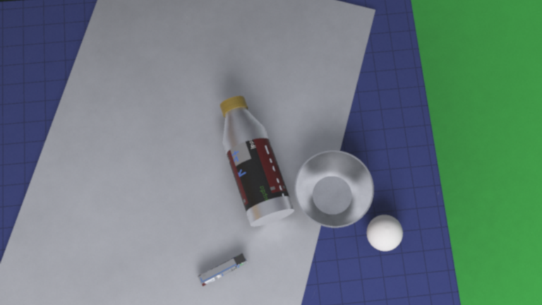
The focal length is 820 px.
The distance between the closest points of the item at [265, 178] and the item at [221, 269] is 3.1cm.
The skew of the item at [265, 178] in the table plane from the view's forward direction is 19 deg.
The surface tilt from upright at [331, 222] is 32 deg.
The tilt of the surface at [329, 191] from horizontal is 0 deg.
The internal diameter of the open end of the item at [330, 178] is 8.4cm.
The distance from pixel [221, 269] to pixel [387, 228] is 18.6cm.
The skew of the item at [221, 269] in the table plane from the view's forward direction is 63 deg.
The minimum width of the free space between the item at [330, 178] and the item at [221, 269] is 8.0cm.
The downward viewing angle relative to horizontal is 74 deg.
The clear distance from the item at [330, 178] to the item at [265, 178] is 0.6cm.
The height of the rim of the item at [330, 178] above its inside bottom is 3.2cm.
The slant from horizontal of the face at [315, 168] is 58 deg.
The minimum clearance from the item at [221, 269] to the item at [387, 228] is 13.5cm.
